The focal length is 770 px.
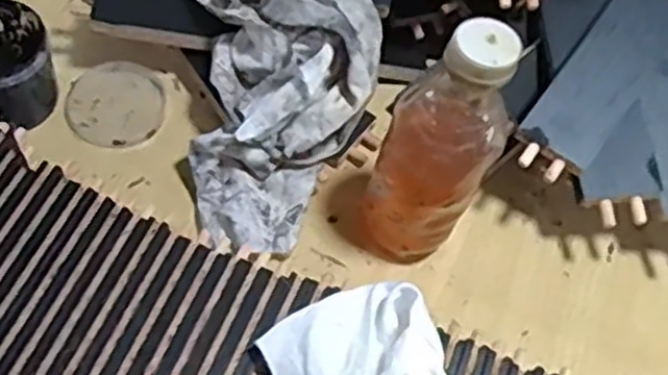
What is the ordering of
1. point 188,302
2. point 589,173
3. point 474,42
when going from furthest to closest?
point 589,173, point 188,302, point 474,42

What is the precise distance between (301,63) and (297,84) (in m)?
0.018

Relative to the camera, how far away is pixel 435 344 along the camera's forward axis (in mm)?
448

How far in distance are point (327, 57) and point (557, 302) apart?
0.249m

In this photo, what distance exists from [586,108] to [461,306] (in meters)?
0.167

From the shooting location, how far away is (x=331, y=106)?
1.807 ft

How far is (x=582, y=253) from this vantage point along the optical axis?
0.618 meters

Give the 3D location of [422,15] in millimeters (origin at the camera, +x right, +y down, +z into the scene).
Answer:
(72, -145, 662)

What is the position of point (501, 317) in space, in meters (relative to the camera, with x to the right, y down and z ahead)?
(0.121, 0.096, 0.581)

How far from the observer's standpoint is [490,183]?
641 mm

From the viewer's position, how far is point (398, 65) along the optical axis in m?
0.675

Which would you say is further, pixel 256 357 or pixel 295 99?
pixel 295 99

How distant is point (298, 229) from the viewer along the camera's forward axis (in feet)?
1.894

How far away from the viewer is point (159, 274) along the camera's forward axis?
0.504 m

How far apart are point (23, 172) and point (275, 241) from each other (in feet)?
0.618

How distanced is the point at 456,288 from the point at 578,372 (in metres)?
0.101

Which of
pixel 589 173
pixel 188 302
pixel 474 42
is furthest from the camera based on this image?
pixel 589 173

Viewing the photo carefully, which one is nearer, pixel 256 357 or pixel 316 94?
pixel 256 357

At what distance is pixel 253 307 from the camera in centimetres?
50.2

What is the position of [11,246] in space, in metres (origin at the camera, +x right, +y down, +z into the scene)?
(-0.217, 0.040, 0.496)

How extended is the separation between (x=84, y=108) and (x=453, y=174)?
0.310m

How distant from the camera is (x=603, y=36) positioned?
58.5 cm
